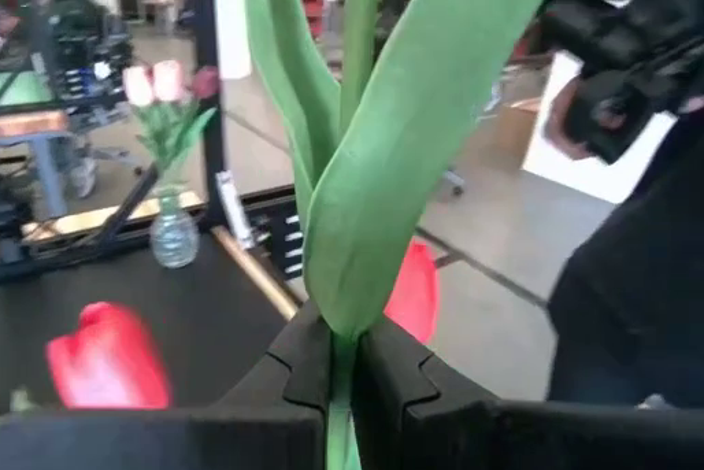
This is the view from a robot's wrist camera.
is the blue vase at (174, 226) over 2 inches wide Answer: Yes.
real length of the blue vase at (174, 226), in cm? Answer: 13 centimetres.
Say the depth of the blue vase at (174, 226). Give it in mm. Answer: 715 millimetres.
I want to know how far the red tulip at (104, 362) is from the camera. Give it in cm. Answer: 14 centimetres.
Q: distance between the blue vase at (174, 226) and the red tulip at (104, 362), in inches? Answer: 23 inches.
